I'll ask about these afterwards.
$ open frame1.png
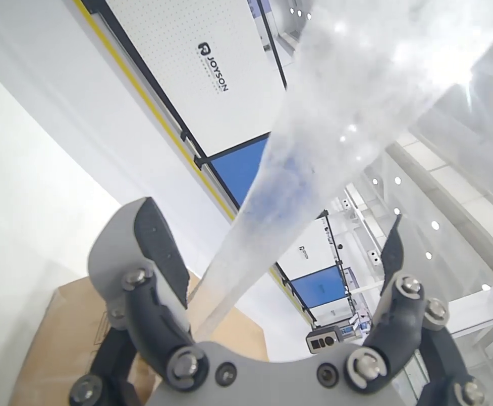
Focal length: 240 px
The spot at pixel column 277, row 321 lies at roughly three hundred thirty-five centimetres from the camera.
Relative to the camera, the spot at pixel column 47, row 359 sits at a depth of twenty-five centimetres.
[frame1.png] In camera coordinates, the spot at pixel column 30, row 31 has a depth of one hundred twenty-eight centimetres.
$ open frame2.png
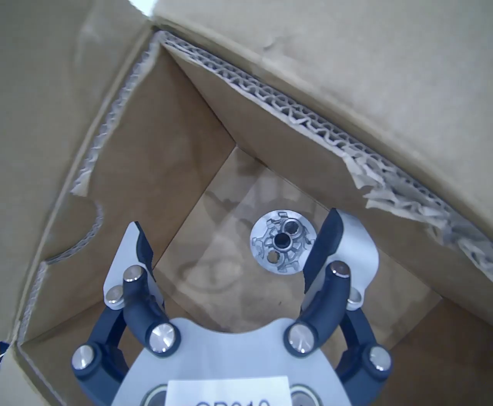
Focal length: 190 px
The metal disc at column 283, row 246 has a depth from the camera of eighteen centimetres.
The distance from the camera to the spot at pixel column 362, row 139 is six centimetres.
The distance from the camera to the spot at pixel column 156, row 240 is twenty-one centimetres.
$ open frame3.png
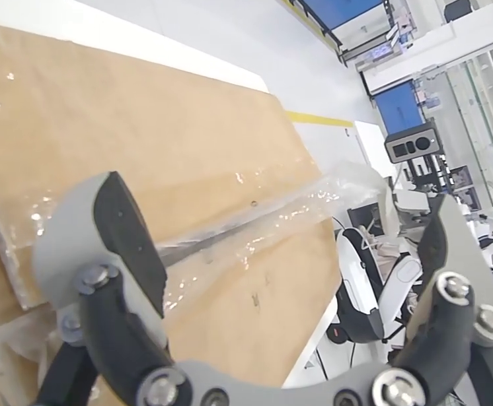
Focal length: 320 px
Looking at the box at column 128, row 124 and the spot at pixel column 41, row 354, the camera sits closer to the spot at pixel column 41, row 354.
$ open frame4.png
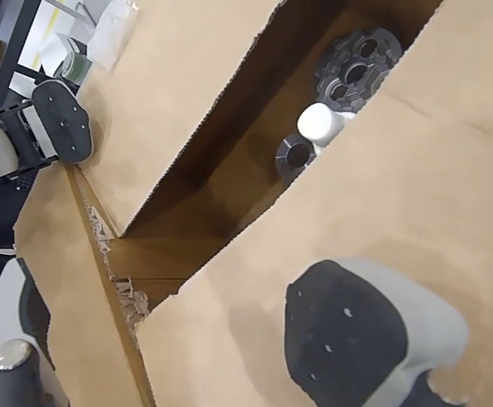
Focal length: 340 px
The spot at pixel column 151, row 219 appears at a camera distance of twenty-eight centimetres.
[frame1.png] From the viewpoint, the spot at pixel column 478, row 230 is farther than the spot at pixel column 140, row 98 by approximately two hundred twenty-one centimetres.
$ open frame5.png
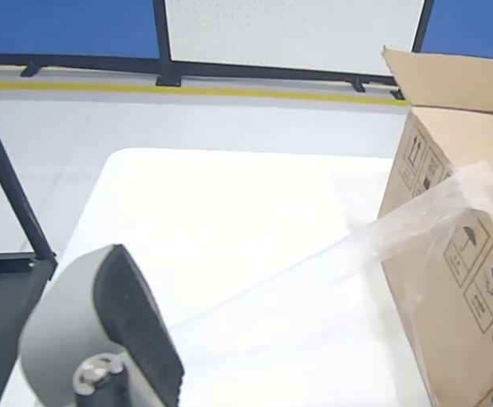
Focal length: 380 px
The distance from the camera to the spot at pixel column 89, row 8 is two hundred twenty-nine centimetres.
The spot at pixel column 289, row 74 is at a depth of two hundred fifty-six centimetres.
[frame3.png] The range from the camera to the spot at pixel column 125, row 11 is one hundred forty-three centimetres.
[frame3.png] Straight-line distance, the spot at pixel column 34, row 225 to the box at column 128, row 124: seven centimetres.
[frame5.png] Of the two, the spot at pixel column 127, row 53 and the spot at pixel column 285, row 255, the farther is the spot at pixel column 127, row 53.
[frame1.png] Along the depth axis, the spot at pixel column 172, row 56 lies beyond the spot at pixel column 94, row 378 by one hundred ninety-eight centimetres.
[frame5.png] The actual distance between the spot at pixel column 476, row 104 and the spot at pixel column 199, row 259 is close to thirty-one centimetres.
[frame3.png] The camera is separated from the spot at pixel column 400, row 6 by four hundred ninety centimetres.
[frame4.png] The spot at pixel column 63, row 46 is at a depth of one hundred twenty-six centimetres.
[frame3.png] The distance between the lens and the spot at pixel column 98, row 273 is eight centimetres.
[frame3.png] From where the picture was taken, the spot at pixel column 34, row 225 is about twelve centimetres away.
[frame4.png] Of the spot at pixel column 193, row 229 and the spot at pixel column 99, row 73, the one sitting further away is the spot at pixel column 193, row 229.
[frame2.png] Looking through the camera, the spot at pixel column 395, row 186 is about six centimetres away.
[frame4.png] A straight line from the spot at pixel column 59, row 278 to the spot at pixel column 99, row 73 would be sixteen centimetres long.
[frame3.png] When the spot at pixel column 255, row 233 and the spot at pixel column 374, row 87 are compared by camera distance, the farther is the spot at pixel column 374, row 87.
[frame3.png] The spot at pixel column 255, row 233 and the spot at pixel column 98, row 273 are fifteen centimetres apart.
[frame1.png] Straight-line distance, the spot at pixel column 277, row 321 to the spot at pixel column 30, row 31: three hundred sixty-five centimetres.
